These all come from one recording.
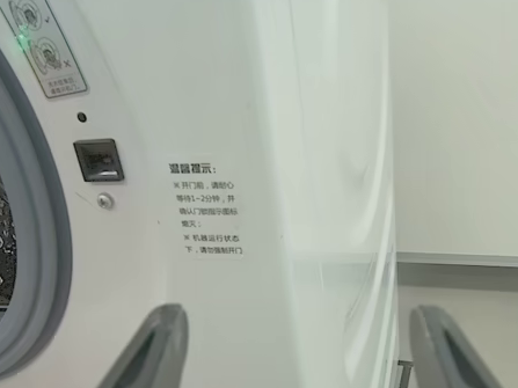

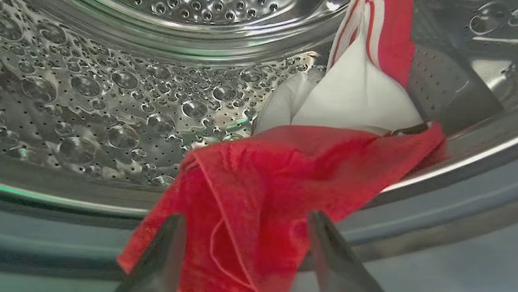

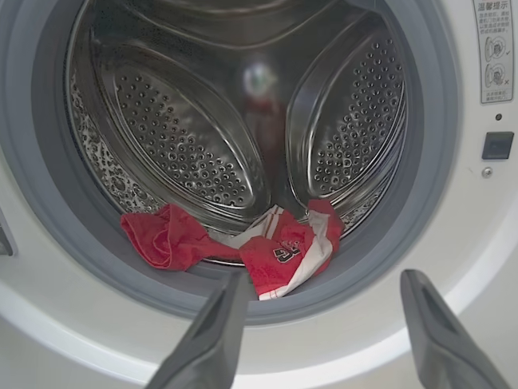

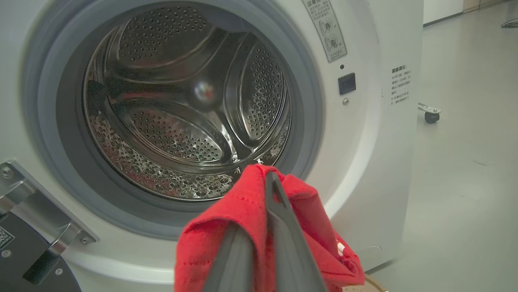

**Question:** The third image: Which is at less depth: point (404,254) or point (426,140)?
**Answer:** point (426,140)

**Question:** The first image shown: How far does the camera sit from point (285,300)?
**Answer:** about 28.4 centimetres

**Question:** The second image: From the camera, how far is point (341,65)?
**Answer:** about 24.9 centimetres

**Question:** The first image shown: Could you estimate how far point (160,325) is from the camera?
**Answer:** about 10.2 centimetres

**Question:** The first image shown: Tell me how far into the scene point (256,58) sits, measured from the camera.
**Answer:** about 24.7 centimetres

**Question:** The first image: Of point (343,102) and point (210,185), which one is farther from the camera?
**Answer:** point (343,102)

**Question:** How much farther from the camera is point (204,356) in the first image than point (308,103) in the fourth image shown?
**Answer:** 6.2 centimetres

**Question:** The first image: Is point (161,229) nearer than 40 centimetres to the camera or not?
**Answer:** yes

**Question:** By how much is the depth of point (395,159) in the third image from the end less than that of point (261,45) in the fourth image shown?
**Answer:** 8.1 centimetres

